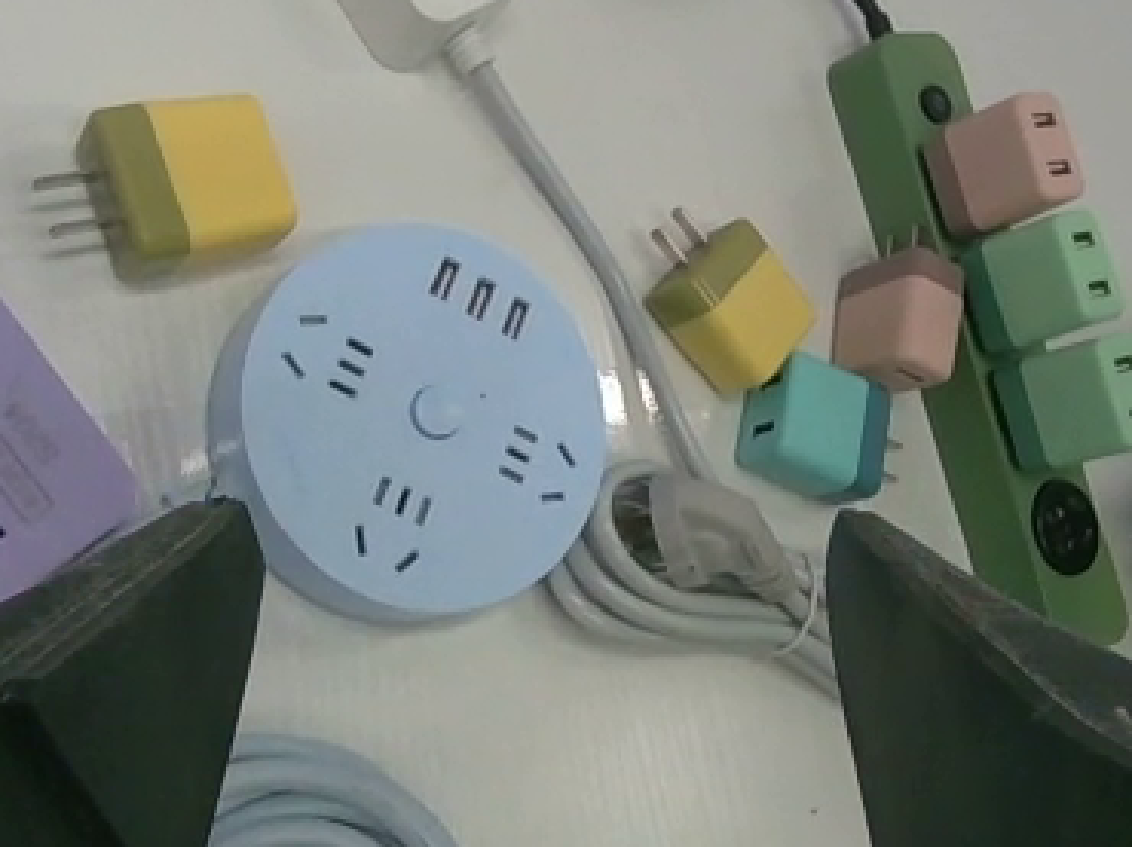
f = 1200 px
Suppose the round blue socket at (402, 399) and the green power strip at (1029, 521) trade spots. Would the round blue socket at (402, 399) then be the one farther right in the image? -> yes
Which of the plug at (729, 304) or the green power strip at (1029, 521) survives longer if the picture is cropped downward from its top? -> the green power strip
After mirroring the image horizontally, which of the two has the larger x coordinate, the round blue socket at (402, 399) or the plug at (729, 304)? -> the round blue socket
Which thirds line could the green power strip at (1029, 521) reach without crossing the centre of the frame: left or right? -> right
